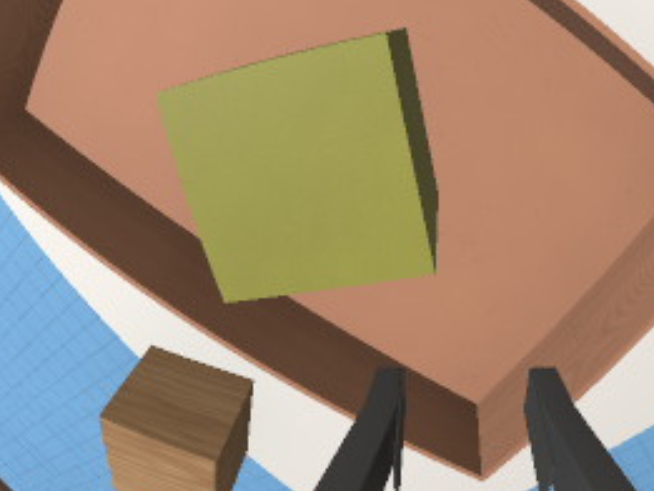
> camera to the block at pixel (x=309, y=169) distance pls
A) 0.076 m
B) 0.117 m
B
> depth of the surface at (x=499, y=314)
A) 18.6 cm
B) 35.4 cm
A
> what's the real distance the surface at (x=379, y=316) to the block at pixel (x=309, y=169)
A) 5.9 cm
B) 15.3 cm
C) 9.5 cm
C
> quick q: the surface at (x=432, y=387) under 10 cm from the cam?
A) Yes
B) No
B
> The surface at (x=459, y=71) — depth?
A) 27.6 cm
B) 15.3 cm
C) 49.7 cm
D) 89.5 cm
B
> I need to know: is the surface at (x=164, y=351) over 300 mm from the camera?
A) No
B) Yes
A
